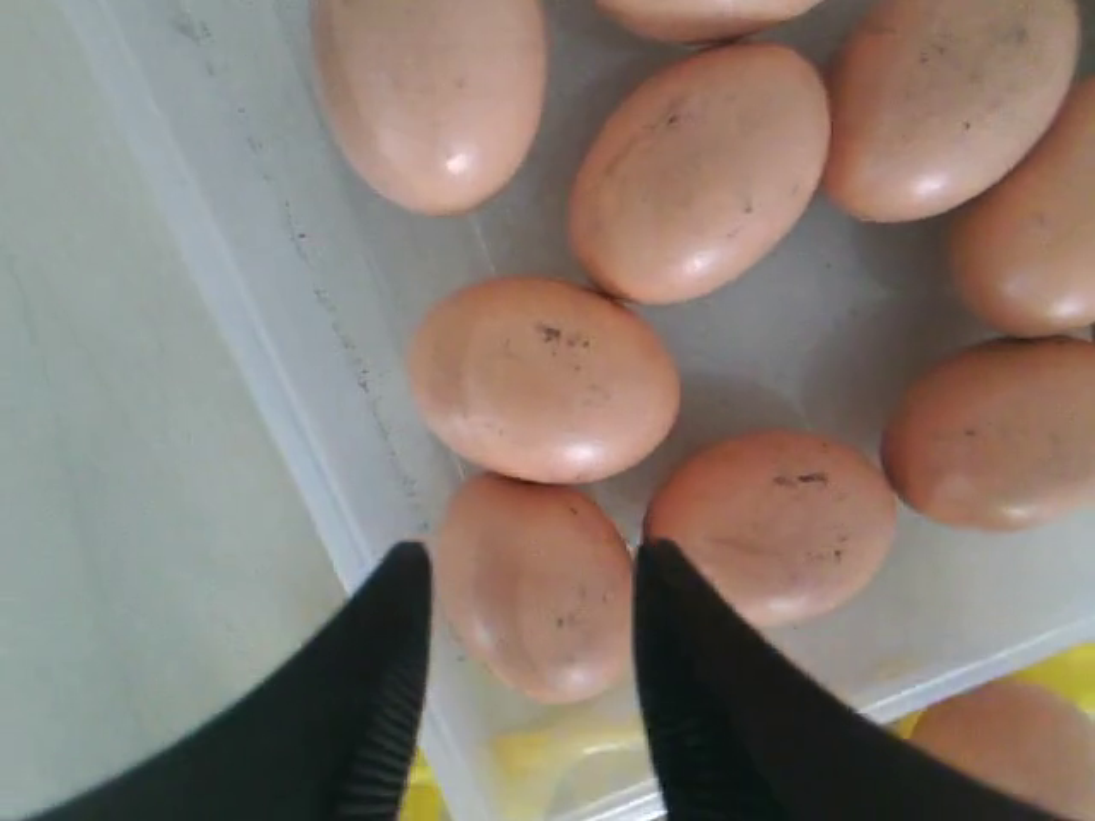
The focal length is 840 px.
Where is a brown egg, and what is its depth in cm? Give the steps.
Location: (702, 171)
Edges: (594, 279), (808, 65)
Size in pixels = √((808 − 594)² + (279 − 65)²) = 303 px
Real size ≈ 5.5 cm
Depth = focal length × real size / size in pixels = 840 × 5.5 / 303 = 15.2 cm
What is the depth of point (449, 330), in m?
0.16
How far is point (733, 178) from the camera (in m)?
0.15
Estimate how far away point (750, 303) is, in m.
0.21
